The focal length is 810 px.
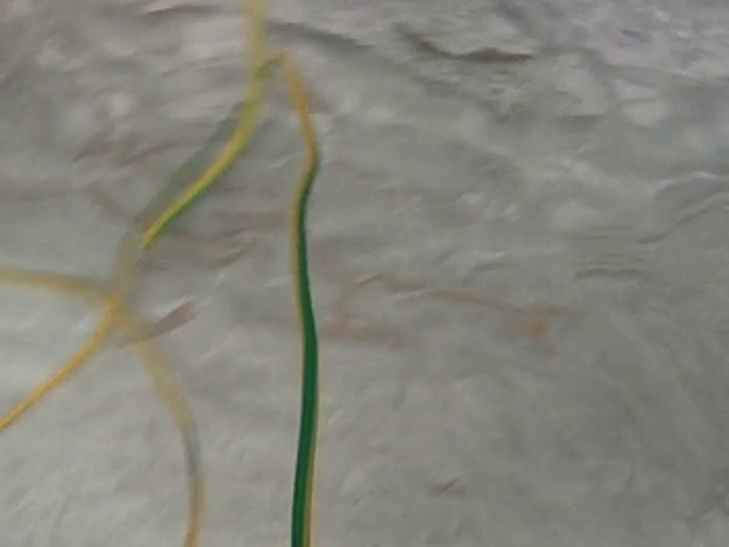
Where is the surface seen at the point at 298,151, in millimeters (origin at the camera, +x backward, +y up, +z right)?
(-237, 35, -20)

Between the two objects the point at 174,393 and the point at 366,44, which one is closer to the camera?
the point at 174,393

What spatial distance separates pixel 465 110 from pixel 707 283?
80 millimetres

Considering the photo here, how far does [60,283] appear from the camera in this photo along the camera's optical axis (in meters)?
0.23

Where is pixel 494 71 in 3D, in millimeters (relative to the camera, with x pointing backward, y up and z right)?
(-240, 58, 37)

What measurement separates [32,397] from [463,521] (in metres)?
0.12

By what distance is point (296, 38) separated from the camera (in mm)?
247

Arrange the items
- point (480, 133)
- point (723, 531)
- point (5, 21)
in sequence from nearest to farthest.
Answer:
point (723, 531) → point (480, 133) → point (5, 21)

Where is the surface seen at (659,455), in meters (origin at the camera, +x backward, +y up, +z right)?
(-0.207, -0.046, 0.074)

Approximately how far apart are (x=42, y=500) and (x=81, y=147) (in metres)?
0.11

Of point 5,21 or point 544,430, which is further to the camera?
point 5,21

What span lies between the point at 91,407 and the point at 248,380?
0.05 meters

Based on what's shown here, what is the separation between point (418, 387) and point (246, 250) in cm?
6.2

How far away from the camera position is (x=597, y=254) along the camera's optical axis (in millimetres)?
223

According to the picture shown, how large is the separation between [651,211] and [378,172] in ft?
0.24

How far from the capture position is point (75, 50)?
252 mm

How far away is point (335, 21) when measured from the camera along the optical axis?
0.25 metres

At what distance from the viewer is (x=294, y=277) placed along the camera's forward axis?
8.92 inches

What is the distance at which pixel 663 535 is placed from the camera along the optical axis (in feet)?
0.66

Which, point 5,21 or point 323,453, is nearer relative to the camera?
point 323,453

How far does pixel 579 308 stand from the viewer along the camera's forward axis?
0.719 ft

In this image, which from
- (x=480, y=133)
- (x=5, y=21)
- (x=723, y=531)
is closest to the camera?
(x=723, y=531)

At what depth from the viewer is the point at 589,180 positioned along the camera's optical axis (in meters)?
0.23
